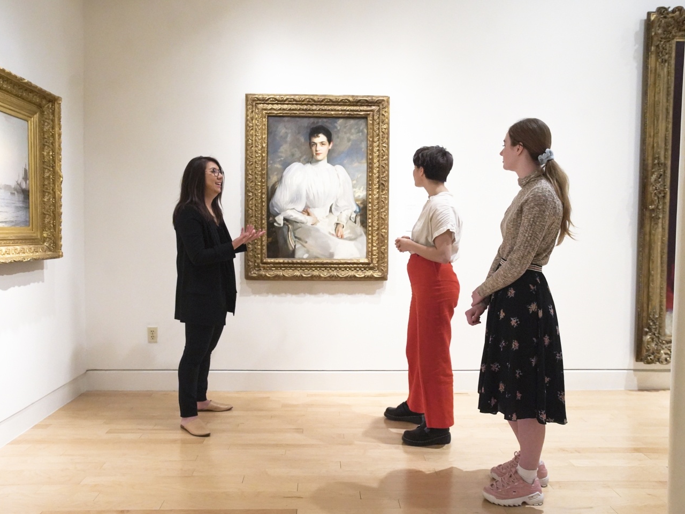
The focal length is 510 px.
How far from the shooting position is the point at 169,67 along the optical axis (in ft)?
11.6

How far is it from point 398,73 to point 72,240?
99.8 inches

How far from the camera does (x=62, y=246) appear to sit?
3.32 meters

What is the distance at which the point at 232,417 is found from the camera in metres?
3.12

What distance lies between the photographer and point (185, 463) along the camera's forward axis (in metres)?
2.47

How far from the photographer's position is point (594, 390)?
3.76 meters

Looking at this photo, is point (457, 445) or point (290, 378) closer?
point (457, 445)

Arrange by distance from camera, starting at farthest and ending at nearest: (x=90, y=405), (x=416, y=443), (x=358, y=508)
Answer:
(x=90, y=405)
(x=416, y=443)
(x=358, y=508)

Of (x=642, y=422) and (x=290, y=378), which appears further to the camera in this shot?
(x=290, y=378)

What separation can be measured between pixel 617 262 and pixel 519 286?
2.14 metres

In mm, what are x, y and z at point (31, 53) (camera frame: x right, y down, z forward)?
(-1830, -1196, 2984)

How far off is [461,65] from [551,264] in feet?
5.19

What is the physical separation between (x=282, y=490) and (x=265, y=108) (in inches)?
97.0

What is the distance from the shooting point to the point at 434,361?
2.62m

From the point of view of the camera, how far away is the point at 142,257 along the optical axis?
11.8 feet

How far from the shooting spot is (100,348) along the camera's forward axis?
3.63m

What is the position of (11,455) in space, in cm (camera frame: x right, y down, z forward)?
(-167, 100, 256)

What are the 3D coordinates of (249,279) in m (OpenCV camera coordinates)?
(-0.67, 0.16, 3.62)

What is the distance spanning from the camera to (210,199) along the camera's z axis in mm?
2945

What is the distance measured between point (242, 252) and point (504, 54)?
2.35 m

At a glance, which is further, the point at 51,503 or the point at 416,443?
the point at 416,443

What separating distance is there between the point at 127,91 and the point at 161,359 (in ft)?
6.26

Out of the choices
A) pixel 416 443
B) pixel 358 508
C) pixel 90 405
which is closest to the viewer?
pixel 358 508
